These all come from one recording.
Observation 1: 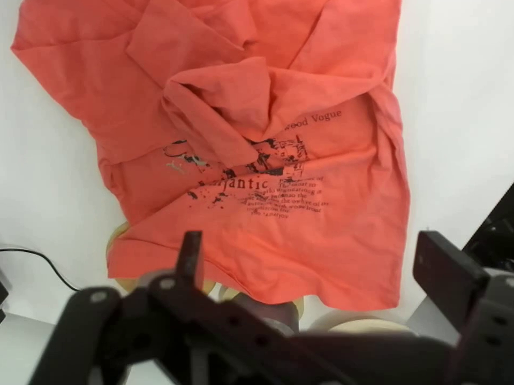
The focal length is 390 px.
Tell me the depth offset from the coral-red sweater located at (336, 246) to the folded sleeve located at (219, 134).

-11.3 cm, approximately.

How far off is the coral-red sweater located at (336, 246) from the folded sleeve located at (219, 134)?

Approximately 22.5 cm.

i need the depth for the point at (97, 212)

Depth: 52.3 cm.

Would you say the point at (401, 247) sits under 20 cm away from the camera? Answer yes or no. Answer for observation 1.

no

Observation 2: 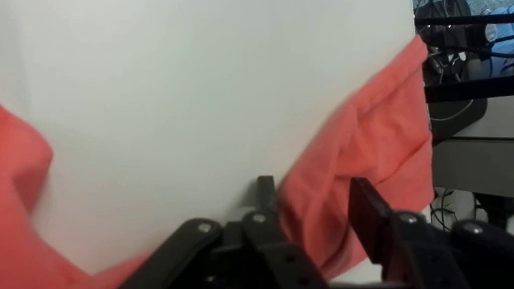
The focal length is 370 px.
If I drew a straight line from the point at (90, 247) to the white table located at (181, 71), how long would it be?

Estimated: 7.8 cm.

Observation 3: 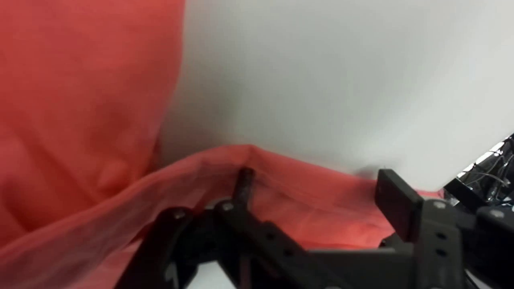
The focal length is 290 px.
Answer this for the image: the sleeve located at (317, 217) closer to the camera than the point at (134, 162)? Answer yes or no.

no

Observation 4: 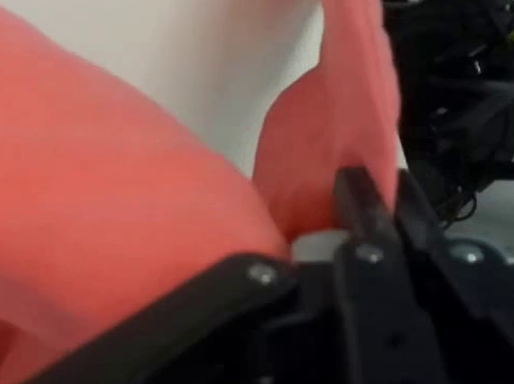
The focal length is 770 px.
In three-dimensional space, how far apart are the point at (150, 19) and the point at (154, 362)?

Roughly 19.8 cm in a straight line.

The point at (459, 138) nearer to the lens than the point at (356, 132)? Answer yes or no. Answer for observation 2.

no

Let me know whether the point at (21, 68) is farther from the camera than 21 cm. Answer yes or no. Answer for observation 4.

no

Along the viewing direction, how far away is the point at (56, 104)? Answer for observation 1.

About 43.9 cm from the camera.

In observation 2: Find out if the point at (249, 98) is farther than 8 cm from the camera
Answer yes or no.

yes

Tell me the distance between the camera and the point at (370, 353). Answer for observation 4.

I'd estimate 9.7 cm.

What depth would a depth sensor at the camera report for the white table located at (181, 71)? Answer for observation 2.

Roughly 15.3 cm from the viewpoint.

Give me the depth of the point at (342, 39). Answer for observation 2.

19.4 cm.

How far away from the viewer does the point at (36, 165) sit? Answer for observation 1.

Maybe 48.7 cm.

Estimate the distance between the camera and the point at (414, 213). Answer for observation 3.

That's 12.5 cm.

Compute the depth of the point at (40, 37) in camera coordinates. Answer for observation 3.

Roughly 9.7 cm.

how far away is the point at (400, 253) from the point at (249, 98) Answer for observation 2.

That's roughly 9.2 cm.

